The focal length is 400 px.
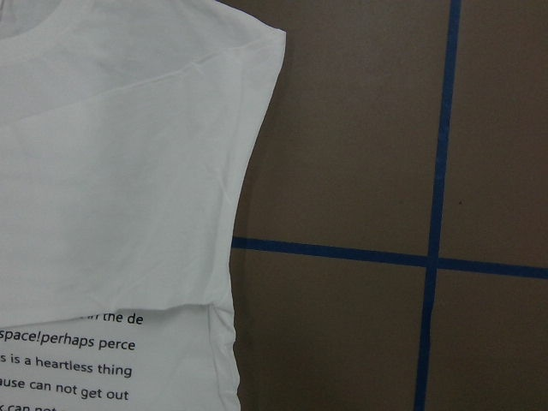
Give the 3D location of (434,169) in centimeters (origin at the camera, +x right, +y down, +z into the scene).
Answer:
(14.8, -3.2, 36.8)

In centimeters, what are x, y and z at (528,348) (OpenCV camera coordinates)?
(23.3, 13.2, 36.2)

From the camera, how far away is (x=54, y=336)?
345mm

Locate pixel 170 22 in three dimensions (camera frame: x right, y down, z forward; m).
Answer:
(-0.097, -0.169, 0.368)

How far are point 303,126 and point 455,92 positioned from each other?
0.148 meters

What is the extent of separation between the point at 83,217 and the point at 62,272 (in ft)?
0.168

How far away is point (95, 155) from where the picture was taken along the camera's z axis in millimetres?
358

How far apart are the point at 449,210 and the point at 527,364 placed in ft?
0.516

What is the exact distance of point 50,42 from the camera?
1.189 ft

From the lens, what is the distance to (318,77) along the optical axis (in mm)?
369

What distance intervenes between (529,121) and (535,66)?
5.4cm

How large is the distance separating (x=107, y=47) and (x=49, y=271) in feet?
0.688

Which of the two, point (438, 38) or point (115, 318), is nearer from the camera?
point (115, 318)

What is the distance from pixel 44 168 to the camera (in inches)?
13.98

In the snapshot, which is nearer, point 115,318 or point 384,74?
point 115,318

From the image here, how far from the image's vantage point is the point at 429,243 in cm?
36.4

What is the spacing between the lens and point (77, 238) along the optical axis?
0.352 metres

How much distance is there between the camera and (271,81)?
1.200ft

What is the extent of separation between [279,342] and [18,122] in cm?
30.8

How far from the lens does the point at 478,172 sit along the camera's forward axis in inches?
14.52
